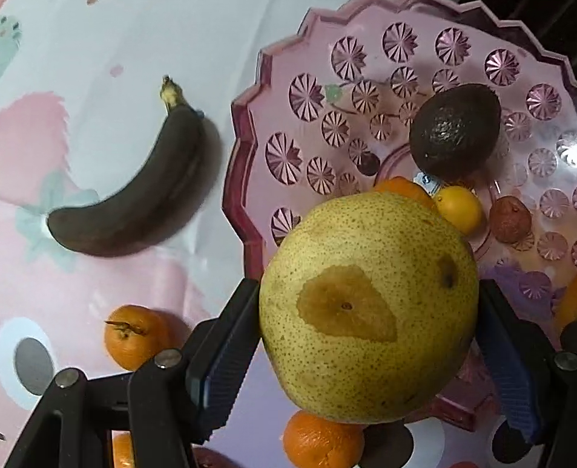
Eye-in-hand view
What distance separates point (240,323) from the camera (millimeters)? Roughly is fine.
Answer:
I'd say 99 millimeters.
Between point (284,0) and point (170,462), which is nearer the lens?
Answer:
That would be point (170,462).
how far is point (75,256) from point (284,0) in real life
Give it in millimeters. Roughly is fine.
Answer:
Straight line: 267 millimeters.
depth check: point (240,92) vs point (381,270), which is farther
Answer:
point (240,92)
What is the distance between the camera and point (168,213) (millimeters)? Roughly is fine.
Answer:
237 millimeters from the camera.
Report the depth value at point (75,256). Give it in millimeters. Roughly is fine.
Answer:
Estimated at 229 millimeters.
